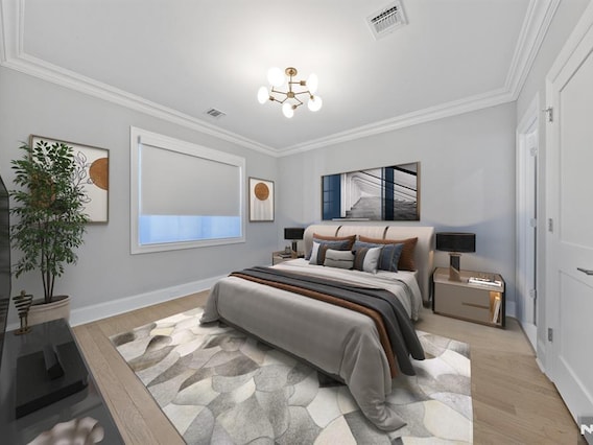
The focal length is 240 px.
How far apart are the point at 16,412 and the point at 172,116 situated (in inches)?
140

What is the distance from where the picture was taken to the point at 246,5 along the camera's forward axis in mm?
1788

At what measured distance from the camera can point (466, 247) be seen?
2673 mm

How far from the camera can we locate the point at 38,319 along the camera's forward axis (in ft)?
7.72

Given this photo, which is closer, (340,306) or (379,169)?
(340,306)

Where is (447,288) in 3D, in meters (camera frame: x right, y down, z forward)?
(1.79, 0.78, 2.68)

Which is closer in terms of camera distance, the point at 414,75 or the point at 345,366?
the point at 345,366

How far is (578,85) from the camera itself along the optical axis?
4.19 feet

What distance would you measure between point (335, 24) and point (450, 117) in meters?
2.25

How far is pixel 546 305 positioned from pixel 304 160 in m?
4.10

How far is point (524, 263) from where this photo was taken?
251 centimetres

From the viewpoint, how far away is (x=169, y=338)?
2.46m

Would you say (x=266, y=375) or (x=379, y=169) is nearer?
(x=266, y=375)

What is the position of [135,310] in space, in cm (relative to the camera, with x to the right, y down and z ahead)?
(-206, 114, 319)

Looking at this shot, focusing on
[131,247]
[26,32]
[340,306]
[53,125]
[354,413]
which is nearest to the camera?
[354,413]

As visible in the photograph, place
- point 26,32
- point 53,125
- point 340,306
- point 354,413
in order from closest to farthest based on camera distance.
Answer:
point 354,413, point 340,306, point 26,32, point 53,125

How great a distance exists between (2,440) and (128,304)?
8.75 feet

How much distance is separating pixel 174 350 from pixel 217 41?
2.82 m

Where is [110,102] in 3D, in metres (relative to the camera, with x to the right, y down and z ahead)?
(-2.27, -1.47, 3.07)

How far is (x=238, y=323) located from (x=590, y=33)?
3.16 m

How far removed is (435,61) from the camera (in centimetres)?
227

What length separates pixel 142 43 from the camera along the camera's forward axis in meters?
2.22

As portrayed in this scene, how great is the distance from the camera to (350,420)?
1428mm
